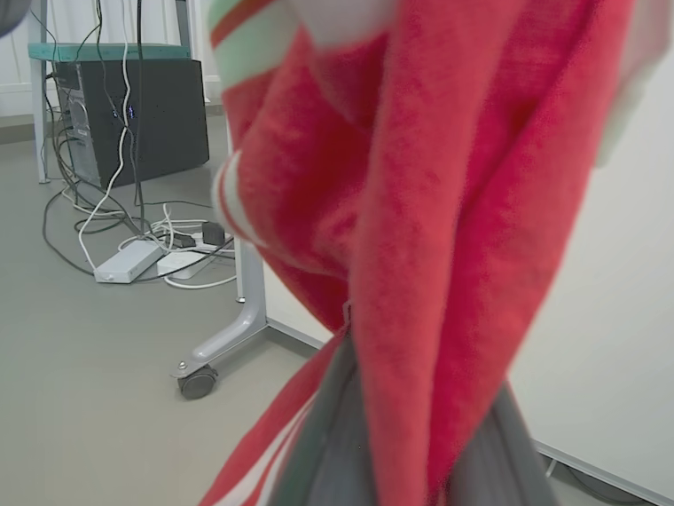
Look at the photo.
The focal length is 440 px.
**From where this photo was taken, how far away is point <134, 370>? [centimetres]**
91.6

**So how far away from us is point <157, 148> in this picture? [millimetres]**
1970

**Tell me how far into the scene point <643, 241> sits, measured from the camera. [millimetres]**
445

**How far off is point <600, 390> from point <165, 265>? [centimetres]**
110.3

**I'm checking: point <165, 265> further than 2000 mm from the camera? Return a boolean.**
false

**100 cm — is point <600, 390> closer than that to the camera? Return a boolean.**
true

